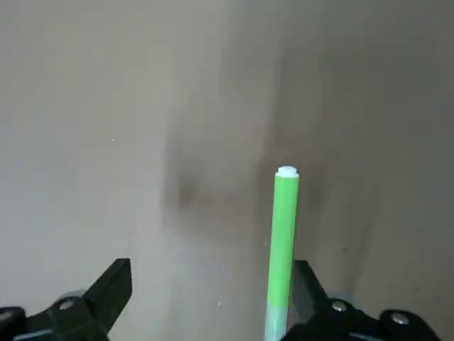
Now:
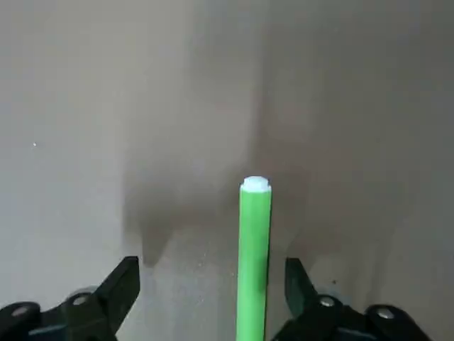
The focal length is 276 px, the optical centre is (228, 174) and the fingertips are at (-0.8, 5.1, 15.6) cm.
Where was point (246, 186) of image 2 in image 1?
[280, 173]
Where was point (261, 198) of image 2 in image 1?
[291, 182]
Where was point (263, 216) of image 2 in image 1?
[292, 199]
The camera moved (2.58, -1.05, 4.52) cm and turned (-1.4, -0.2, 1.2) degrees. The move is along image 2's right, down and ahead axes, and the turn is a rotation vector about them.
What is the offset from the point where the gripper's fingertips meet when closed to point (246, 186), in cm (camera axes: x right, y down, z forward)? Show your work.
In image 1: (280, 173)
Lens distortion: small
With the camera's turn undone = (280, 173) rotated by (1.4, 0.2, -1.2) degrees = (281, 165)
Shift in x = 281 - 246 = 35 px
Pixels from centre = 281 - 228 = 53 px
Depth = (focal length × move right - pixels from centre × move ahead) / shift = (276 × 2.58 - 53 × 4.52) / 35 = (712.08 - 239.56) / 35 = 472.52 / 35 = 13.5 cm
Right of the camera = (x - centre x) × depth / focal length = (246 - 228) × 13.5 / 276 = 0.9 cm
Down from the camera = (y - centre y) × depth / focal length = (186 - 174) × 13.5 / 276 = 0.6 cm
Offset = (right, down, depth) - fingertips = (0.9, 0.6, 13.5) - (-0.8, 5.1, 15.6) = (1.7, -4.5, -2.1) cm
Between the fingers? no
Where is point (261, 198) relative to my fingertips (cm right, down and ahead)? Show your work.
In image 1: (291, 182)
Lens distortion: small
With the camera's turn undone = (291, 182) rotated by (1.4, 0.2, -1.2) degrees = (292, 174)
Shift in x = 292 - 261 = 31 px
Pixels from centre = 292 - 228 = 64 px
Depth = (focal length × move right - pixels from centre × move ahead) / shift = (276 × 2.58 - 64 × 4.52) / 31 = (712.08 - 289.28) / 31 = 422.8 / 31 = 13.6 cm
Right of the camera = (x - centre x) × depth / focal length = (261 - 228) × 13.6 / 276 = 1.6 cm
Down from the camera = (y - centre y) × depth / focal length = (198 - 174) × 13.6 / 276 = 1.2 cm
Offset = (right, down, depth) - fingertips = (1.6, 1.2, 13.6) - (-0.8, 5.1, 15.6) = (2.4, -3.9, -2.0) cm
Between the fingers? no
